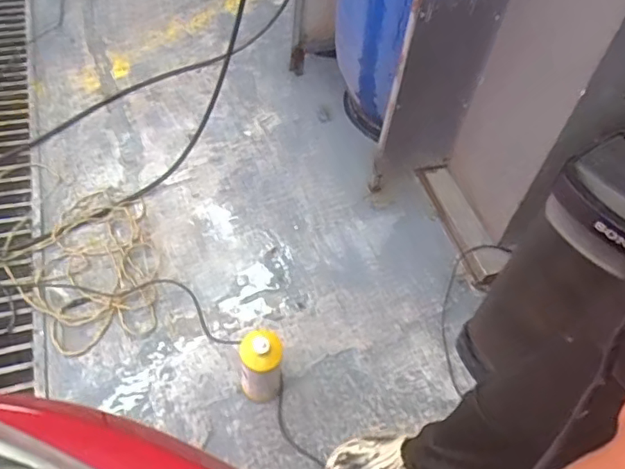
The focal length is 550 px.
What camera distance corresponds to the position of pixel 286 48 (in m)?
2.087

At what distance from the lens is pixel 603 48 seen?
1040 millimetres

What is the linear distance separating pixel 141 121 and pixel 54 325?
2.703ft

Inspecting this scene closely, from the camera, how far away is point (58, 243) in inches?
59.80

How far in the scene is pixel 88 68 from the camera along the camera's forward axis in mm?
2051

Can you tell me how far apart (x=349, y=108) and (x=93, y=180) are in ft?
2.912

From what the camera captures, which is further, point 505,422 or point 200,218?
point 200,218

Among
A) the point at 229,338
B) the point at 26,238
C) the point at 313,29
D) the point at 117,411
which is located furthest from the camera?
the point at 313,29

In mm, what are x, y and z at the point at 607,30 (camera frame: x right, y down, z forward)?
(524, -363, 1025)

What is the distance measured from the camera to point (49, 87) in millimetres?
1964

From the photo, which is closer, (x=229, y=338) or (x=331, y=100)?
(x=229, y=338)

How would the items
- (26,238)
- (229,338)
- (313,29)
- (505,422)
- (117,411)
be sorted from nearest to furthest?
(505,422), (117,411), (229,338), (26,238), (313,29)

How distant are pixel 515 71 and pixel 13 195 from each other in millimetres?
1437

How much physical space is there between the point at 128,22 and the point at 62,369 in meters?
1.453

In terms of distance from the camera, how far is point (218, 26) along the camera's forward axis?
2.224 m

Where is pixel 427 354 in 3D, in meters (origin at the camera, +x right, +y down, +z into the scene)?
(0.283, 0.298, 1.391)

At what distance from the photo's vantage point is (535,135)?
1251 millimetres

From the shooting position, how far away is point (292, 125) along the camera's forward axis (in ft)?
6.238

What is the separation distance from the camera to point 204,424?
1246 millimetres

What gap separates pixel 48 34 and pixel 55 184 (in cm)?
96.1

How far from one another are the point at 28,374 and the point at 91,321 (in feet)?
0.616

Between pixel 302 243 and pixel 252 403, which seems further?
pixel 302 243

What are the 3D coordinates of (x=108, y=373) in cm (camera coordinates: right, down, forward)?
(-49.6, 33.8, 131.8)
